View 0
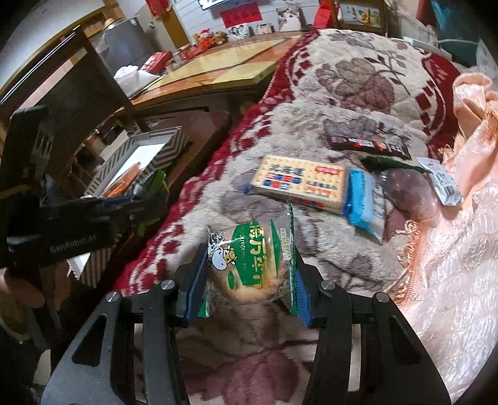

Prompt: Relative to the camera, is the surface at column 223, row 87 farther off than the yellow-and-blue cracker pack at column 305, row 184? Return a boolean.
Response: True

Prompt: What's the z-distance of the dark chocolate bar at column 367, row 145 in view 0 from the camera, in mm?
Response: 227

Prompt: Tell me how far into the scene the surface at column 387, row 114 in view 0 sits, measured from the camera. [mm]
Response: 272

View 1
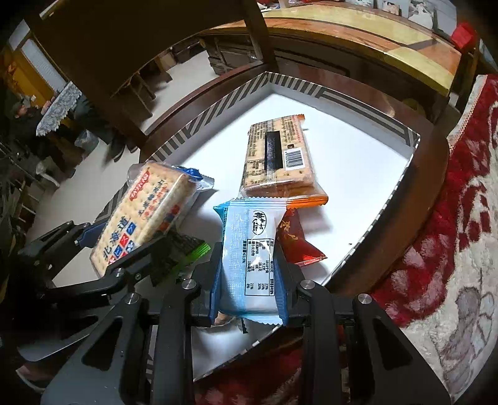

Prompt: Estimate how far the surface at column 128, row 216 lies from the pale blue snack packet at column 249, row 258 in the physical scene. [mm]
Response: 99

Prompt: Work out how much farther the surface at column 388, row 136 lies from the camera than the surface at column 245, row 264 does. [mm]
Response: 51

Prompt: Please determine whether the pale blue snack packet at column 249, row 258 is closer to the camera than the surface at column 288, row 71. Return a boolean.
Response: True

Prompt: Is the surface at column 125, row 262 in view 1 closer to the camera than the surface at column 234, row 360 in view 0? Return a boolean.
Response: True

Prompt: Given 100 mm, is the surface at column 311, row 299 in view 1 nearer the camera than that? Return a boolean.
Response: True

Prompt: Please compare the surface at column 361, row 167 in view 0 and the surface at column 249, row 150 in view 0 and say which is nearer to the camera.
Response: surface at column 361, row 167 in view 0

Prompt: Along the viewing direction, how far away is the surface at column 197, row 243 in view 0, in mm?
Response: 223

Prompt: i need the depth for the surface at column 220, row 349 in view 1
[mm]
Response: 127

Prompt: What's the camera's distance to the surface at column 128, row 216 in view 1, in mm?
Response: 128

